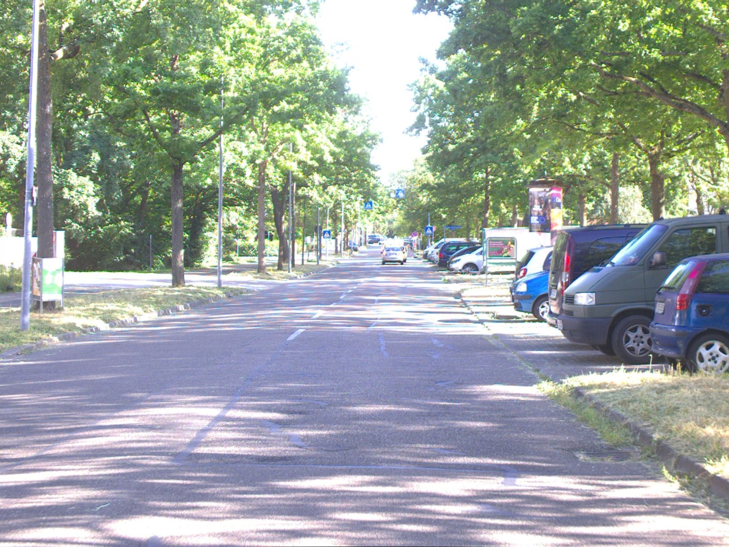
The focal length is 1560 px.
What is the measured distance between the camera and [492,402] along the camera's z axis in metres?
15.9

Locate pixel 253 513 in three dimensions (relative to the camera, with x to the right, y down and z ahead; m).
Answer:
(-0.65, 1.39, 9.10)

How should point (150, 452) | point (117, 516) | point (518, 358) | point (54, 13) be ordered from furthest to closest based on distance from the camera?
point (54, 13)
point (518, 358)
point (150, 452)
point (117, 516)

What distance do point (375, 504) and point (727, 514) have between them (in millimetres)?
2130

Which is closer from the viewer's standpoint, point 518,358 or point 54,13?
point 518,358

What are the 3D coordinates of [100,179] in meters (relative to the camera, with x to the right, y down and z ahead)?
(-12.66, -4.49, 75.01)

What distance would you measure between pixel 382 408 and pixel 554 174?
194 ft

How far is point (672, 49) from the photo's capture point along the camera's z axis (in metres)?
43.2

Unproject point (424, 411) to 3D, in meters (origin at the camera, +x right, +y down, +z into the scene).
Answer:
(0.57, 1.31, 14.86)

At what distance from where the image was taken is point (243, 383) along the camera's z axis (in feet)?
58.3

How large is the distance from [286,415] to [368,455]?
2.96m

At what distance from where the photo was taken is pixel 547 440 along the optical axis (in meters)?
12.9

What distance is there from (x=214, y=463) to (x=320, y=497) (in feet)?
5.79

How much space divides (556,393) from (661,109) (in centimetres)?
2743

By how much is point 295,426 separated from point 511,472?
317 cm

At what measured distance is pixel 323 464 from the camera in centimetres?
1116

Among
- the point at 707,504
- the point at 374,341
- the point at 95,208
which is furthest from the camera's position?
the point at 95,208

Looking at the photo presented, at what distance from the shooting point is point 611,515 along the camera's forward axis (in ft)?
30.2

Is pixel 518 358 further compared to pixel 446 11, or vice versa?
pixel 446 11

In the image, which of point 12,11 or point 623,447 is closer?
point 623,447

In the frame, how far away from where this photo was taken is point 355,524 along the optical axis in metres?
8.78

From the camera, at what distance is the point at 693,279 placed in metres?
17.6

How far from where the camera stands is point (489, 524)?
8867 millimetres
